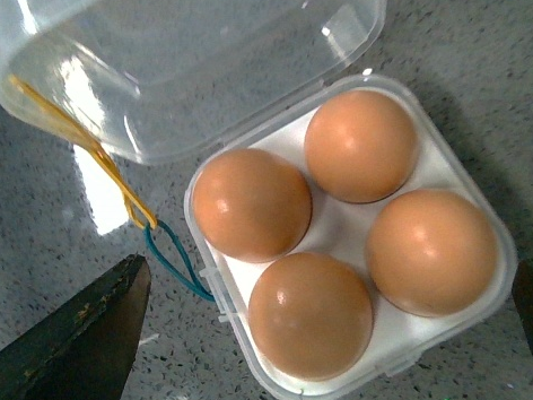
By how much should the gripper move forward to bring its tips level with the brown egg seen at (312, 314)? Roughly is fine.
Looks like 0.02 m.
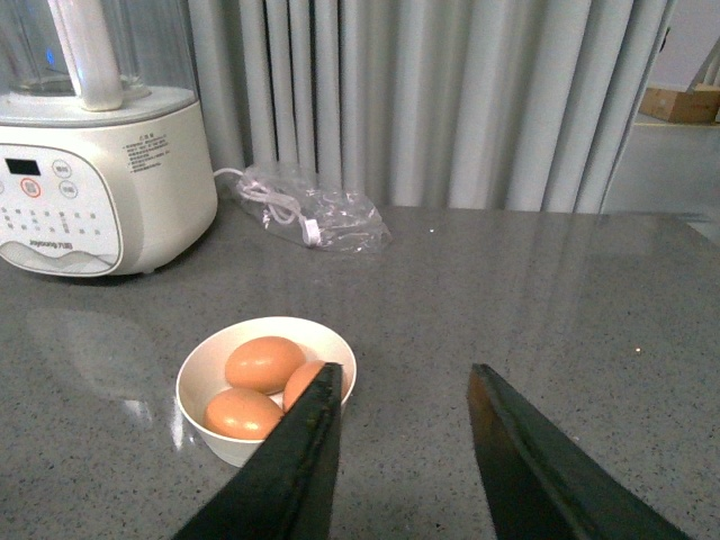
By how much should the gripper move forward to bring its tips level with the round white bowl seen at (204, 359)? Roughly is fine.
Looks like 0.17 m.
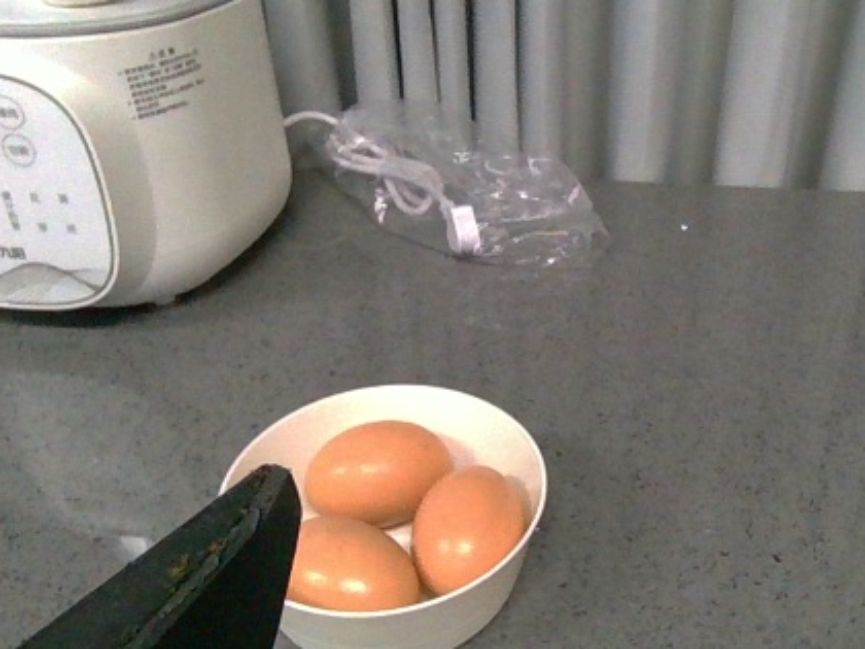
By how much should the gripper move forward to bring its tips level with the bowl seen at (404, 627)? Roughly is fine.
Looks like 0.10 m.
